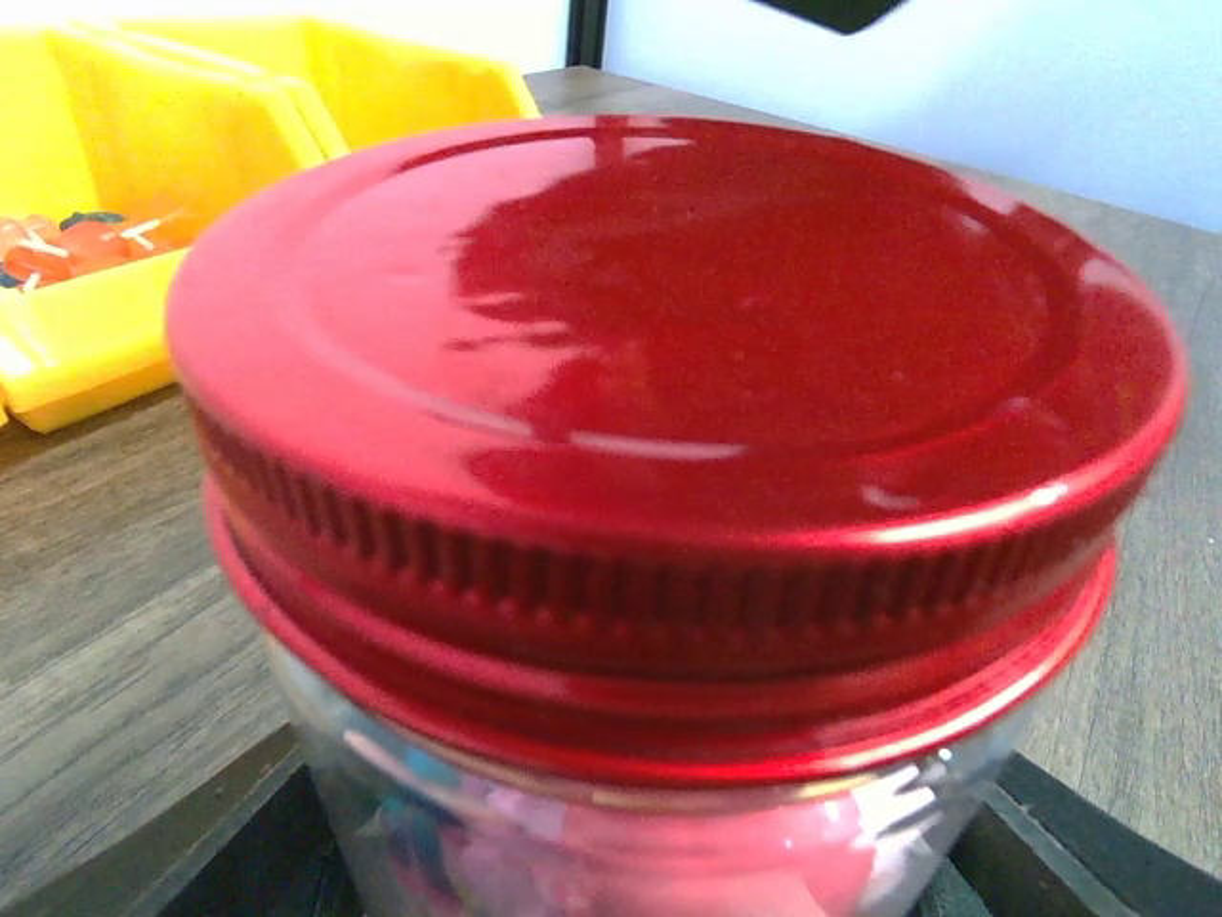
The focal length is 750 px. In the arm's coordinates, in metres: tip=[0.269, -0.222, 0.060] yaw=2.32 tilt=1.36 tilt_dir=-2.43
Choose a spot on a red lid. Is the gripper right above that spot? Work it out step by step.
Red lid: at (655, 449)
Going straight down, the gripper lands at: (623, 737)
Gap right in the picture ~ -0.006 m (measured in the arm's xy plane; from this camera angle, the point appears right of the landing spot)
Gap up in the picture ~ -0.020 m (measured in the arm's xy plane; from this camera angle, the point appears above the landing spot)
Picture right, in the arm's axes = (cos(yaw), sin(yaw)) = (cos(2.32), sin(2.32)) = (-0.681, 0.732)
Picture up, in the arm's axes = (-sin(yaw), cos(yaw)) = (-0.732, -0.681)
Move = gap right * picture right + gap up * picture up = -0.006 * (-0.681, 0.732) + (-0.020) * (-0.732, -0.681) = (0.019, 0.009) m
Goal = tip + move = (0.269, -0.222) + (0.019, 0.009) = (0.288, -0.213) m
Length of the move = sqrt(0.019**2 + 0.009**2) = 0.021 m
Lined up (within 0.02 m)? 0.021 >= 0.02, so no
